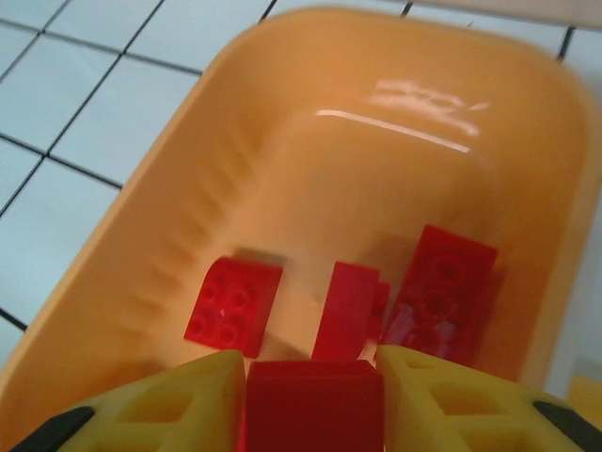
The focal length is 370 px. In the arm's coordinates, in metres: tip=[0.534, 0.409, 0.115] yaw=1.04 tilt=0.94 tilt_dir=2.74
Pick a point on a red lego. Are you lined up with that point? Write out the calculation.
Red lego: pixel (230, 313)
Where the gripper would land if it went straight down: (308, 367)
Error right in the image ≈ -0.048 m
Error up in the image ≈ 0.032 m
Image right, in the arm's axes = (cos(yaw), sin(yaw)) = (cos(1.04), sin(1.04)) = (0.506, 0.862)
Image up, in the arm's axes = (-sin(yaw), cos(yaw)) = (-0.862, 0.506)
Move = error right × image right + error up × image up = -0.048 × (0.506, 0.862) + 0.032 × (-0.862, 0.506) = (-0.052, -0.025) m
Target = tip + move = (0.534, 0.409) + (-0.052, -0.025) = (0.482, 0.384) m
Distance to move = √((-0.052)² + (-0.025)²) = 0.058 m
Lined up (within 0.02 m)? 0.058 ≥ 0.02, so no
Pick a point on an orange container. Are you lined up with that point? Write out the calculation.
Orange container: pixel (340, 131)
Where the gripper would land if it went straight down: (308, 367)
Error right in the image ≈ 0.009 m
Error up in the image ≈ 0.137 m
Image right, in the arm's axes = (cos(yaw), sin(yaw)) = (cos(1.04), sin(1.04)) = (0.506, 0.862)
Image up, in the arm's axes = (-sin(yaw), cos(yaw)) = (-0.862, 0.506)
Move = error right × image right + error up × image up = 0.009 × (0.506, 0.862) + 0.137 × (-0.862, 0.506) = (-0.114, 0.077) m
Target = tip + move = (0.534, 0.409) + (-0.114, 0.077) = (0.420, 0.486) m
Distance to move = √((-0.114)² + 0.077²) = 0.138 m
Lined up (within 0.02 m)? 0.138 ≥ 0.02, so no
